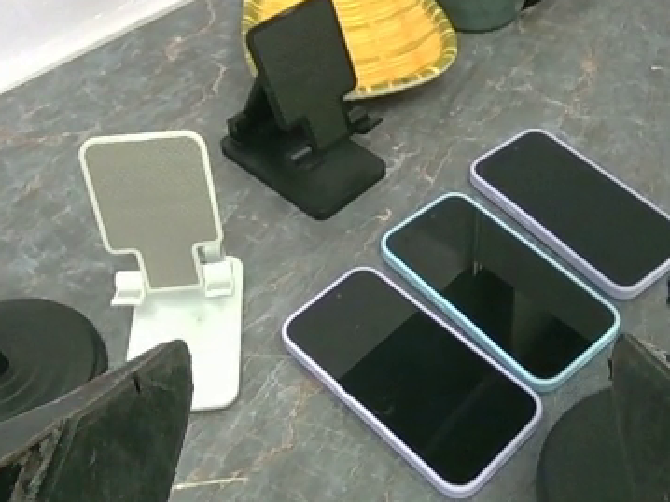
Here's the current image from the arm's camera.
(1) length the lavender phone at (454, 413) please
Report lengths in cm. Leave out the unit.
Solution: 14.9
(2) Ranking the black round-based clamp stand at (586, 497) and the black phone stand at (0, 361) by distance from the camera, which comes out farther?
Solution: black phone stand
